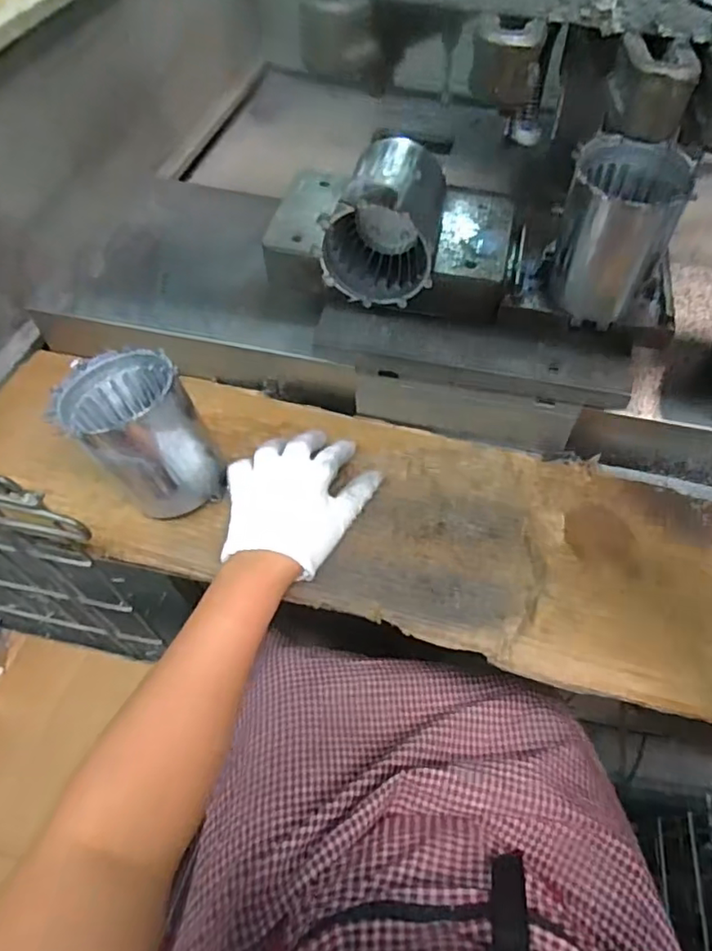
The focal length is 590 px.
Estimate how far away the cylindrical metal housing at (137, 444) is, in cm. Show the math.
Endpoints: (95, 356), (176, 518)
Physical span: about 15.0 cm
Span in pixels = sqrt((176 - 95)^2 + (518 - 356)^2) = 181 px
Depth = focal length * physical span / span in pixels = 590 * 15.0 / 181 = 48.9 cm
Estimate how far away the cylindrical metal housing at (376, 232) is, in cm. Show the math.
Endpoints: (399, 135), (368, 307)
Physical span: about 15.4 cm
Span in pixels = sqrt((399 - 368)^2 + (307 - 135)^2) = 175 px
Depth = focal length * physical span / span in pixels = 590 * 15.4 / 175 = 51.9 cm
